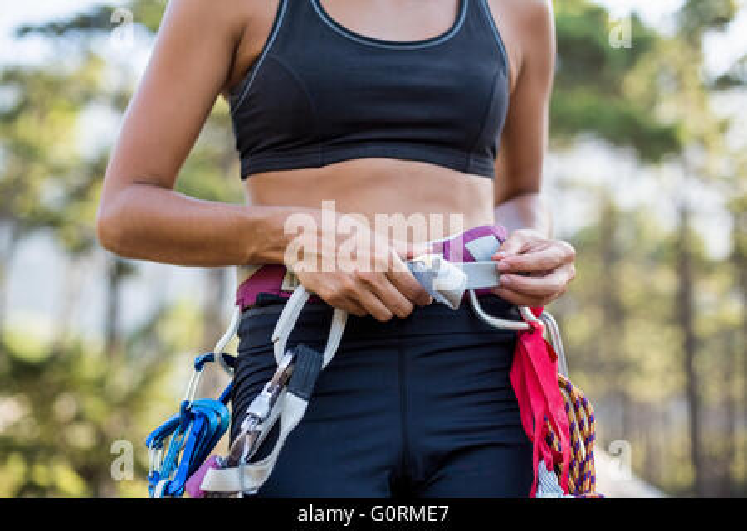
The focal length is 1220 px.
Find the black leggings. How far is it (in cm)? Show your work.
Pixel: (397, 407)
Opposite edges: (234, 390), (520, 423)
Size in the image = √((520 − 234)² + (423 − 390)²) = 288 px
True size ≈ 31.6 cm
Distance = focal length × true size / size in the image = 1220 × 31.6 / 288 = 133.9 cm
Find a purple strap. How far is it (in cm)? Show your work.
Pixel: (276, 272)
Opposite edges: (236, 292), (505, 233)
Size in the image = √((505 − 236)² + (292 − 233)²) = 275 px
True size ≈ 31.6 cm
Distance = focal length × true size / size in the image = 1220 × 31.6 / 275 = 140.2 cm
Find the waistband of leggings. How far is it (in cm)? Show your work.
Pixel: (369, 326)
Opposite edges: (239, 326), (518, 319)
Size in the image = √((518 − 239)² + (326 − 319)²) = 279 px
True size ≈ 31.3 cm
Distance = focal length × true size / size in the image = 1220 × 31.3 / 279 = 136.9 cm
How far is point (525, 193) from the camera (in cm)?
174.0
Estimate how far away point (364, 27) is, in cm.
143.6
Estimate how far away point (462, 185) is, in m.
1.466
